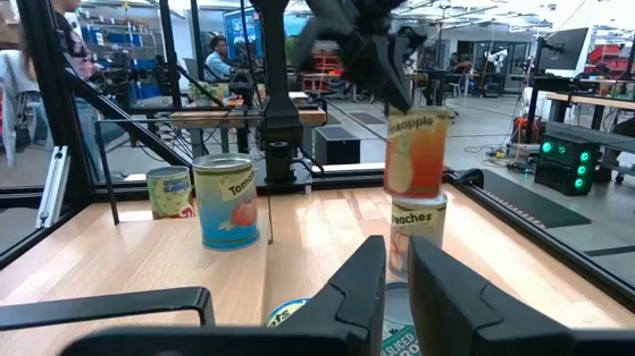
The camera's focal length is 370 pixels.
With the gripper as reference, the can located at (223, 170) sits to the left.
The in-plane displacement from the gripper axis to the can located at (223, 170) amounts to 16.5 centimeters left and 6.1 centimeters down.
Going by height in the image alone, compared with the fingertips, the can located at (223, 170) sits higher.
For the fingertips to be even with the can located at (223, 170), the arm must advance 28.6 centimeters.
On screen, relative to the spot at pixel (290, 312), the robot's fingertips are higher.
